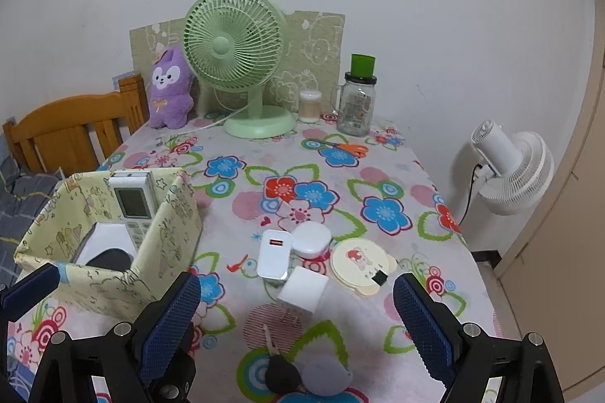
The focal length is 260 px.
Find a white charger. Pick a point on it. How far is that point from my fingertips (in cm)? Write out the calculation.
Where the fingertips would meet: pixel (298, 275), depth ≈ 12.9 cm
White charger: pixel (273, 259), depth ≈ 23.4 cm
Forward = object depth - fingertip depth = 23.4 - 12.9 = 10.5 cm
Right of the fingertips ≈ -2.2 cm
Down from the fingertips ≈ 1.4 cm
Distance = sqrt(forward^2 + right^2 + down^2) = sqrt(10.5^2 + (-2.2)^2 + 1.4^2) = 10.8 cm
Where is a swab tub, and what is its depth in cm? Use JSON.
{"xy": [310, 106], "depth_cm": 59.3}
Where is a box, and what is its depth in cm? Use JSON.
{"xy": [169, 241], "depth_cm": 22.6}
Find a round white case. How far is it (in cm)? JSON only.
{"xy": [313, 238], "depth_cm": 30.5}
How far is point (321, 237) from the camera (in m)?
0.309
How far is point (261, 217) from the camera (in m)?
0.354
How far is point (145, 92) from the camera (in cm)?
61.9
